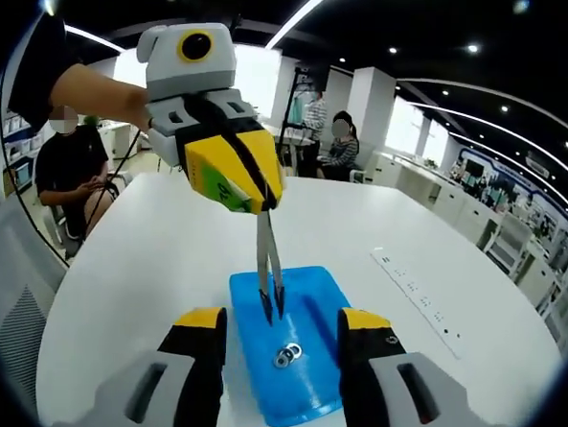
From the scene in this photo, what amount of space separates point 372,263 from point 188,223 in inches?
14.50

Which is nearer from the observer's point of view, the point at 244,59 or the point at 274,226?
the point at 274,226

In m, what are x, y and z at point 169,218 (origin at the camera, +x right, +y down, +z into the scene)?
(-0.236, 0.009, 0.368)

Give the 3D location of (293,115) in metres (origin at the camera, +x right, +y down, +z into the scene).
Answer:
(0.089, -0.914, 1.735)

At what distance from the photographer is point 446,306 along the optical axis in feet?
0.85

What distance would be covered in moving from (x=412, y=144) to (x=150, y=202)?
5.88 metres

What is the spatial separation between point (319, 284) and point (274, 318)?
0.07 m

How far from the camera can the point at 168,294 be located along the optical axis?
21.7 centimetres

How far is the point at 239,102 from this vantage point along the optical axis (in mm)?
136

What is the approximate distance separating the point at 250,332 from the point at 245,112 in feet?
0.71

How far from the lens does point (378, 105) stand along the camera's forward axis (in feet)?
11.32

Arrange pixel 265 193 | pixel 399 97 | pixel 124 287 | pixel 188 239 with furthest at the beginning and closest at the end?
pixel 399 97
pixel 188 239
pixel 124 287
pixel 265 193

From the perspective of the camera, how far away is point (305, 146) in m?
2.29

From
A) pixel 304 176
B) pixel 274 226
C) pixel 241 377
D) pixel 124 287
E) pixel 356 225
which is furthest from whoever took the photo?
pixel 304 176

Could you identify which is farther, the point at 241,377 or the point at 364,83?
the point at 364,83

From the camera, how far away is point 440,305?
0.26m

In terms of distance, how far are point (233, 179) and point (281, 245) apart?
0.956ft

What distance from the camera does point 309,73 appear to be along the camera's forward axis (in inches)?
59.57

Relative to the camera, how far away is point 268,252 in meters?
0.10

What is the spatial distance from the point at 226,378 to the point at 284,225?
31.8 cm

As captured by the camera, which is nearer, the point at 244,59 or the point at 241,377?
the point at 241,377

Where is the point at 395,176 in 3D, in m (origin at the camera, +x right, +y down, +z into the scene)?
(1.646, -0.563, 2.646)

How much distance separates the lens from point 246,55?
10.542 feet
